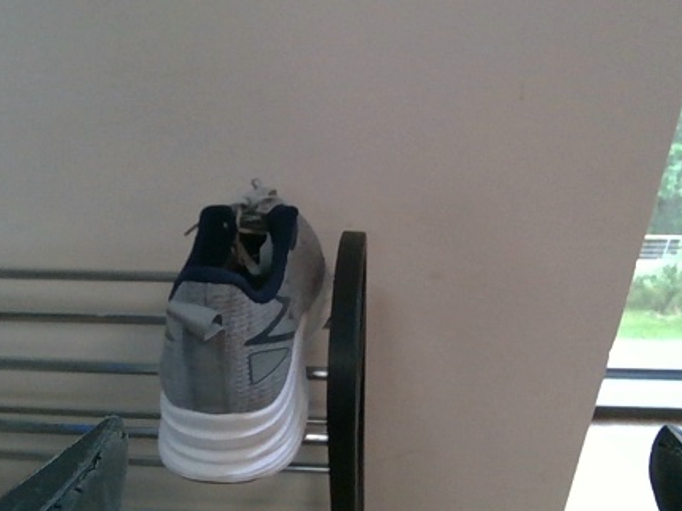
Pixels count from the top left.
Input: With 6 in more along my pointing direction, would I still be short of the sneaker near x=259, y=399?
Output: Yes.
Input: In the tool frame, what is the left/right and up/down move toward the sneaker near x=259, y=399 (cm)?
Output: The gripper should go 5.1 cm left and 14.8 cm down.
